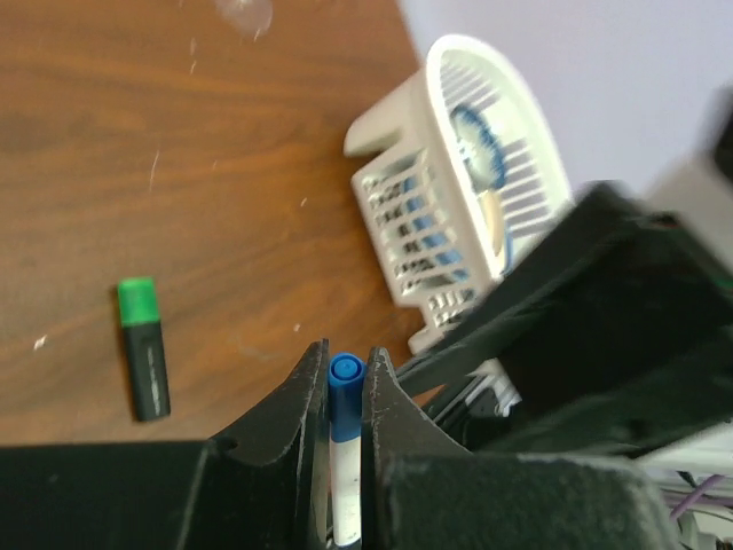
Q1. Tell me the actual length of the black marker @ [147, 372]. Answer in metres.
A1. ~0.104 metres

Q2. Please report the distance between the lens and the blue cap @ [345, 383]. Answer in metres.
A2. ~0.125 metres

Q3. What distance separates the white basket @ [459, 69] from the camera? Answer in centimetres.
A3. ~55.6 centimetres

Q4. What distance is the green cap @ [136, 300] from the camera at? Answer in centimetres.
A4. ~32.8 centimetres

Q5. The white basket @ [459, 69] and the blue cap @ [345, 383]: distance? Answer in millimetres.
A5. ~533 millimetres

